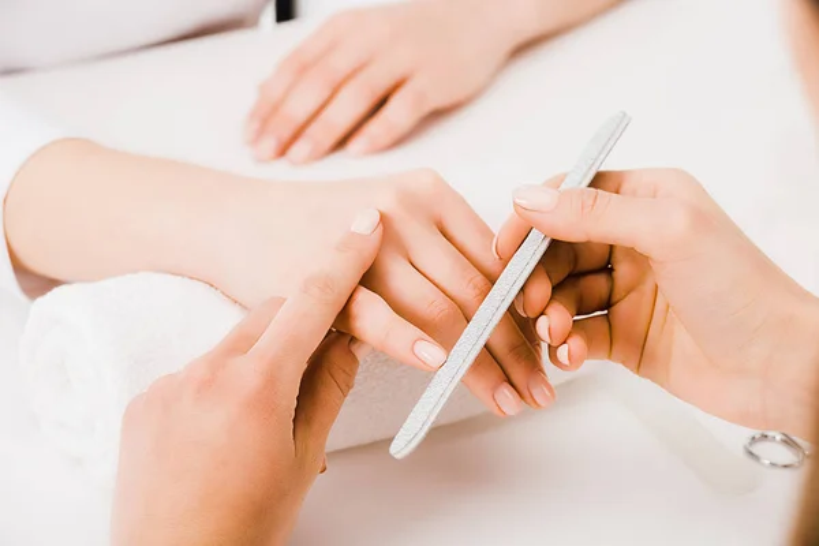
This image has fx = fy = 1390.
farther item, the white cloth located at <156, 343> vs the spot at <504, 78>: spot at <504, 78>
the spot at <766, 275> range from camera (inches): 28.4
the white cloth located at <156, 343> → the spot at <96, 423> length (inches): 2.1
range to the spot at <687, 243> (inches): 27.8
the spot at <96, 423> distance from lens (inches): 28.2
